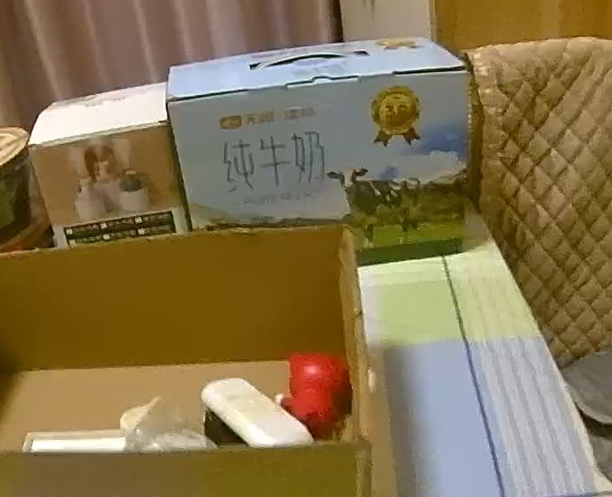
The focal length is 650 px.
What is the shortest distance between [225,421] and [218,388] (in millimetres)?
38

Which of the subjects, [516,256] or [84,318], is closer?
[84,318]

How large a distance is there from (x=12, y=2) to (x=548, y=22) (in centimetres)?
120.4

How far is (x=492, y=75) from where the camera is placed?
669 mm

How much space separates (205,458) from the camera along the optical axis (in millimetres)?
307

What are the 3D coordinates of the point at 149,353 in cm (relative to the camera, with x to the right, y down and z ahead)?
(-13.2, 8.8, 54.3)

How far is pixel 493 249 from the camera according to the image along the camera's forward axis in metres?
0.68

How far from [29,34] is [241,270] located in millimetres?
1207

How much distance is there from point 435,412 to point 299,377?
111 mm

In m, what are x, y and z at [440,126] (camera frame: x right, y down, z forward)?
(0.126, -0.115, 0.598)

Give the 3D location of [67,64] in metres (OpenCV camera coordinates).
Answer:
(-0.550, -0.460, 1.470)

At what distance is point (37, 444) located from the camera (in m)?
0.48

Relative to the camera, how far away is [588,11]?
0.69 m

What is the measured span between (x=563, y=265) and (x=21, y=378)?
62.1 cm

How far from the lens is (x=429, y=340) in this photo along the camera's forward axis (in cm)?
56.3

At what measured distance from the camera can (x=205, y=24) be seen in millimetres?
1436

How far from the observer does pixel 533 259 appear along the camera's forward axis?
75.1 cm

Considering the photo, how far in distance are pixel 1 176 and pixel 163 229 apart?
161 mm

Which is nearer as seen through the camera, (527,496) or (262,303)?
(527,496)

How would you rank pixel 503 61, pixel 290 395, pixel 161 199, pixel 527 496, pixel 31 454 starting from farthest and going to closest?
pixel 503 61
pixel 161 199
pixel 290 395
pixel 527 496
pixel 31 454

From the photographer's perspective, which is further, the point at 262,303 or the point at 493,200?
the point at 493,200

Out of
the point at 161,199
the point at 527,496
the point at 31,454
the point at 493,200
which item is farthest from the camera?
the point at 493,200

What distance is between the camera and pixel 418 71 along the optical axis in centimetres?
57.1
